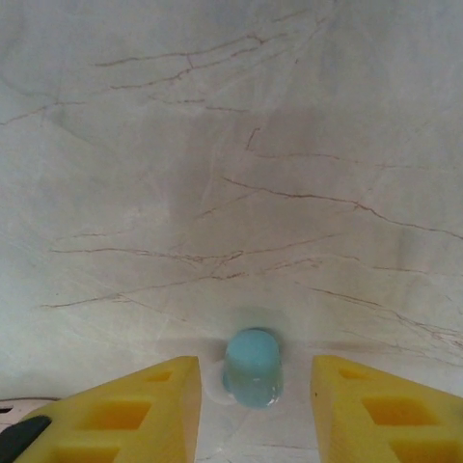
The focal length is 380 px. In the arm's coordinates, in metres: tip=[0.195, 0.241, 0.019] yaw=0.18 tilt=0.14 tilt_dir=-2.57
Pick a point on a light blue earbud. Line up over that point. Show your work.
Light blue earbud: at (253, 365)
Spot straight below the gripper: (254, 375)
Error right in the picture ≈ 0.000 m
Error up in the picture ≈ 0.003 m
Picture right, in the arm's axes = (cos(yaw), sin(yaw)) = (cos(0.18), sin(0.18)) = (0.984, 0.179)
Picture up, in the arm's axes = (-sin(yaw), cos(yaw)) = (-0.179, 0.984)
Move = error right * picture right + error up * picture up = 0.000 * (0.984, 0.179) + 0.003 * (-0.179, 0.984) = (-0.001, 0.003) m
New position = tip + move = (0.195, 0.241) + (-0.001, 0.003) = (0.194, 0.244) m
Length of the move = sqrt((-0.001)^2 + 0.003^2) = 0.003 m
Lined up before the move (within 0.02 m)? 0.003 < 0.02, so yes
